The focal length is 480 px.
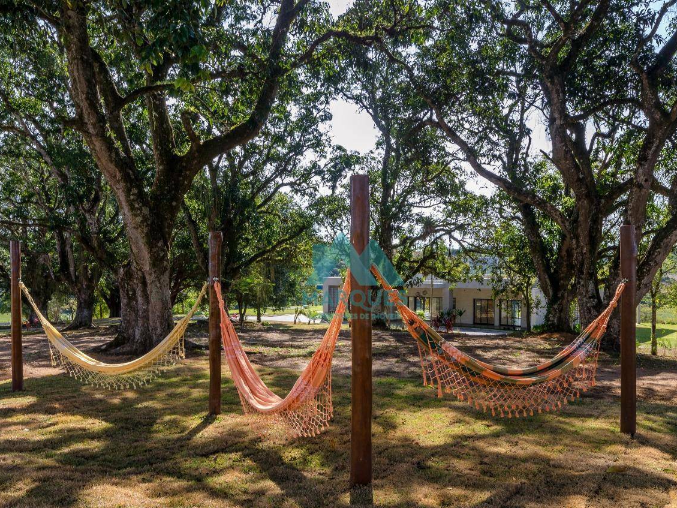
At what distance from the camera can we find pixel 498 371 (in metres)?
3.36

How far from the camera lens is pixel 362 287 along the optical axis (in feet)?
8.94

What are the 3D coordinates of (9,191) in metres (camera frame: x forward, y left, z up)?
(13.26, 9.12, 1.73)

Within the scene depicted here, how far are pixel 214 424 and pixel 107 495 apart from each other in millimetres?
1406

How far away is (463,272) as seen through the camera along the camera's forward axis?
16641 millimetres

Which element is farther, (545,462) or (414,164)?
(414,164)

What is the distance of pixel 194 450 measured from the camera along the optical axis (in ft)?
10.7

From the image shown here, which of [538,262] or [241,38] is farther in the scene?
[538,262]

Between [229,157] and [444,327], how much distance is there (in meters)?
10.1

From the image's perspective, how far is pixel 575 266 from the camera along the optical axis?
965 cm

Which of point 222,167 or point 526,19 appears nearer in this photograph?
point 526,19

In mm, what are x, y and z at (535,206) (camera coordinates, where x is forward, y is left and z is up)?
(9566, -3880, 946)

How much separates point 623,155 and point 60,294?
69.3 feet

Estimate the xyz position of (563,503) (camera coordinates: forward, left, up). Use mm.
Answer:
(2481, -1150, -1277)

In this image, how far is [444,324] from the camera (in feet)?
49.4

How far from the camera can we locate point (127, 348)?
7.64 m

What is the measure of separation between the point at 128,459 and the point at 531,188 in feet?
33.5

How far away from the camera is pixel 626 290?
3694 millimetres

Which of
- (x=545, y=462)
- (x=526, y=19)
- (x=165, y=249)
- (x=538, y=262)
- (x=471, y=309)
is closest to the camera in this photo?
(x=545, y=462)

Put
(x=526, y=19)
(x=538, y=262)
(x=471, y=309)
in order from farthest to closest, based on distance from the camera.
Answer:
(x=471, y=309) → (x=538, y=262) → (x=526, y=19)

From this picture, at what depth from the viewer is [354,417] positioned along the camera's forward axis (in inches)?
107

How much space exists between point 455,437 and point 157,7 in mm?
4305

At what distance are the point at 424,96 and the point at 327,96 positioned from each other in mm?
2480
